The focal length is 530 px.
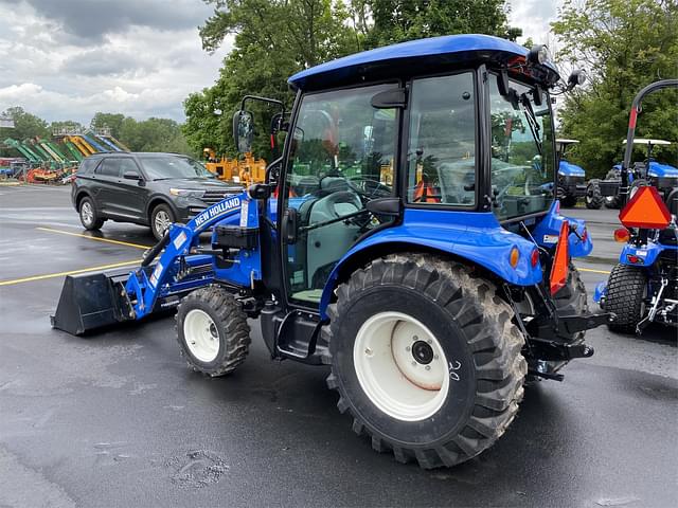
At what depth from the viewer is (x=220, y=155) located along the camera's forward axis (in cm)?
3572

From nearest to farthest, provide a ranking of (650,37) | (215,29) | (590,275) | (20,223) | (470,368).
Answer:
1. (470,368)
2. (590,275)
3. (20,223)
4. (650,37)
5. (215,29)

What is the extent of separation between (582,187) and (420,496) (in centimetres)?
1914

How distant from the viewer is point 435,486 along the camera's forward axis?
2793 mm

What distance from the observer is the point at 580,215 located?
17469 millimetres

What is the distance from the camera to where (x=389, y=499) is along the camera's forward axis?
2695 mm

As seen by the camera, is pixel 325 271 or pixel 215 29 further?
pixel 215 29

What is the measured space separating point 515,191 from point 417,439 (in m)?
1.61

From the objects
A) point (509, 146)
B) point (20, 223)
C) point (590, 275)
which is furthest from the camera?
point (20, 223)

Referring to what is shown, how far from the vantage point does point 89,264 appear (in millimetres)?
8797

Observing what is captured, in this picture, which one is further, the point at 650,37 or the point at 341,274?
the point at 650,37

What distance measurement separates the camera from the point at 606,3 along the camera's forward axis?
2427 cm

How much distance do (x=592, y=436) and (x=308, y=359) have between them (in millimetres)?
1876

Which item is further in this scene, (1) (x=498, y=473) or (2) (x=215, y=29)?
(2) (x=215, y=29)

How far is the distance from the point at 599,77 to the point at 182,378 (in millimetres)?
26737

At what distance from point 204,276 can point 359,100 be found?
9.65 feet

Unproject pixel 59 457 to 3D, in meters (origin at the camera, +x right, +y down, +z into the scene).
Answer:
(-1.66, 1.21, 3.13)

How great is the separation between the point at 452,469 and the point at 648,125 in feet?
76.9

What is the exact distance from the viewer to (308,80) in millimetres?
3414

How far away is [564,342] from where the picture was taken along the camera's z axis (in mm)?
3566

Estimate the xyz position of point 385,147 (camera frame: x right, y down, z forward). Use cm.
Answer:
(28, -65, 320)

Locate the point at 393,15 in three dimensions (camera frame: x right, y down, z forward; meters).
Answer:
(2.64, -11.57, 25.47)

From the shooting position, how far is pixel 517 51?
9.32 ft
